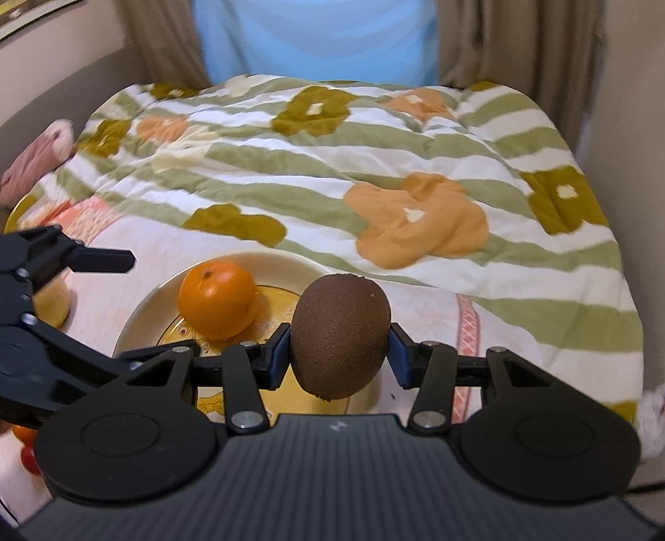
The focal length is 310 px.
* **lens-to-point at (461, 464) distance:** 4.4cm
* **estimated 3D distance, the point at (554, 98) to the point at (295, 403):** 128.2cm
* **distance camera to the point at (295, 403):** 18.9cm
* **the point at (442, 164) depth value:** 62.7cm
